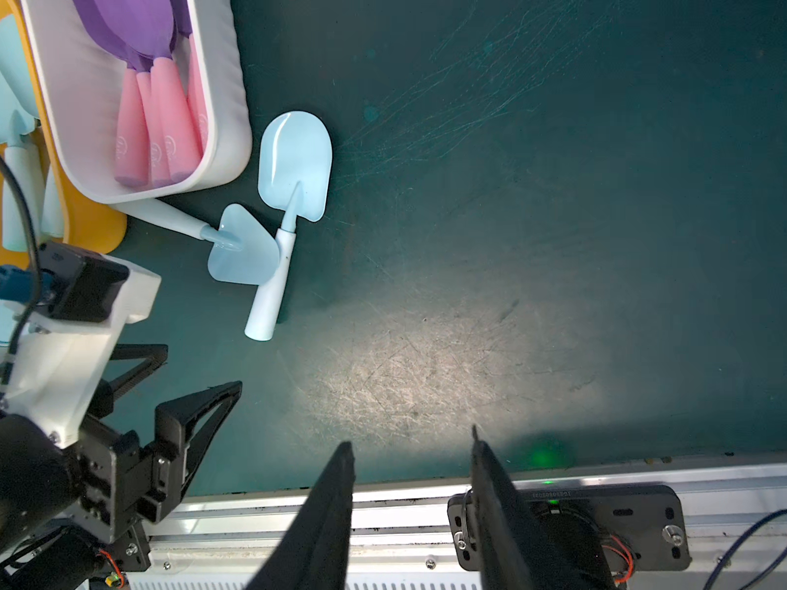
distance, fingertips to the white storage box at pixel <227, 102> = 297 mm
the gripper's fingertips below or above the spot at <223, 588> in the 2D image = above
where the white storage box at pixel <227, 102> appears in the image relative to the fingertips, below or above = above
